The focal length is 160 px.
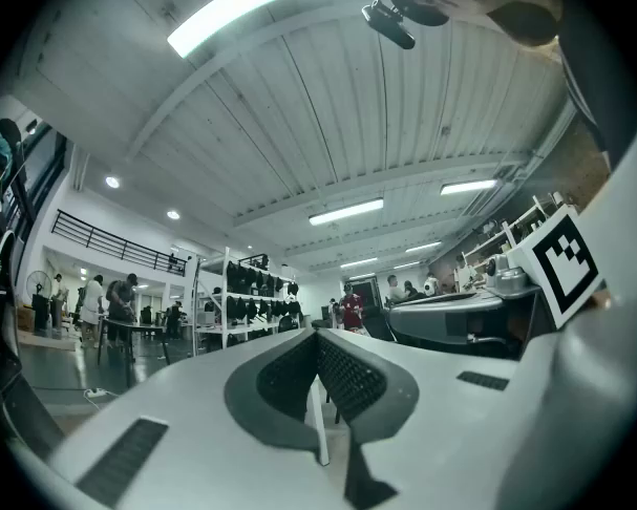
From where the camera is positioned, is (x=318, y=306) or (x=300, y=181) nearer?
(x=300, y=181)

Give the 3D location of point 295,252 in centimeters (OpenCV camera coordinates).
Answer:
(-66.3, -7.4, 451.7)

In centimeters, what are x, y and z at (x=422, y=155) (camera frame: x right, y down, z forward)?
(155.7, -147.3, 188.9)

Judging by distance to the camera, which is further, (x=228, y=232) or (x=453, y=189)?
(x=228, y=232)

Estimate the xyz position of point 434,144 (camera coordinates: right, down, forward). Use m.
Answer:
(1.659, -1.560, 1.671)

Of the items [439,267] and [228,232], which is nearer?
[228,232]

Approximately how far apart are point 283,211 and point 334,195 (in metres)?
0.861

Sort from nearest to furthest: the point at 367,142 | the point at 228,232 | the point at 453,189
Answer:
the point at 367,142, the point at 453,189, the point at 228,232

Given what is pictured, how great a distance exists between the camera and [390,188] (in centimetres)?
256.9

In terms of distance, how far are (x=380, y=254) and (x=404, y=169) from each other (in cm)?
356.3

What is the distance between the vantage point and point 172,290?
5513 mm

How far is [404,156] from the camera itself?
1.921 meters

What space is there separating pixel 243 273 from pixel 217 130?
1732mm

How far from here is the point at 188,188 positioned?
185.4 centimetres

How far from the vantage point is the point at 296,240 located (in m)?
4.127

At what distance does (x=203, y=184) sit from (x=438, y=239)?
21.821ft

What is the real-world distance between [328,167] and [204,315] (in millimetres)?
3766

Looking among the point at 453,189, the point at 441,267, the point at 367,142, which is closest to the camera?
the point at 367,142

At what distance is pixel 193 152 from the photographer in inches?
54.60

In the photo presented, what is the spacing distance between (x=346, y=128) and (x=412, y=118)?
82.2 centimetres

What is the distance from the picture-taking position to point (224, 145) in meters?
1.432

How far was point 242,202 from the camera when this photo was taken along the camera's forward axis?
2424 millimetres

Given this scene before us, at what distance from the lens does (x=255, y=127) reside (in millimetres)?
1332
